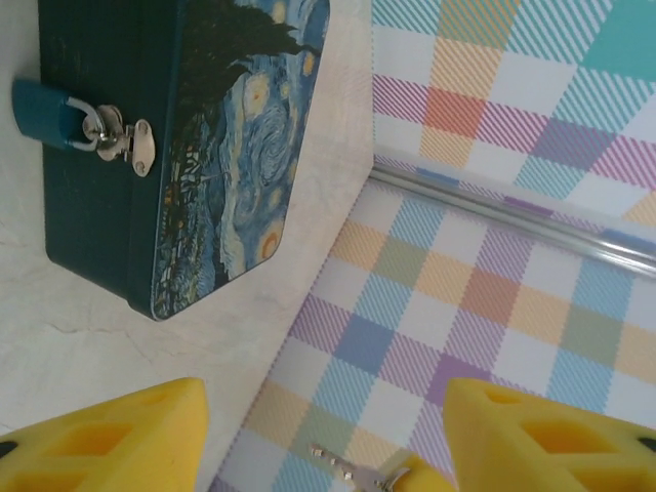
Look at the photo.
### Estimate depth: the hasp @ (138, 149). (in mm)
161 millimetres

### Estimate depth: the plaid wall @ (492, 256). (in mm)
770 millimetres

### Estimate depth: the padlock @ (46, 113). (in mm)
166 millimetres

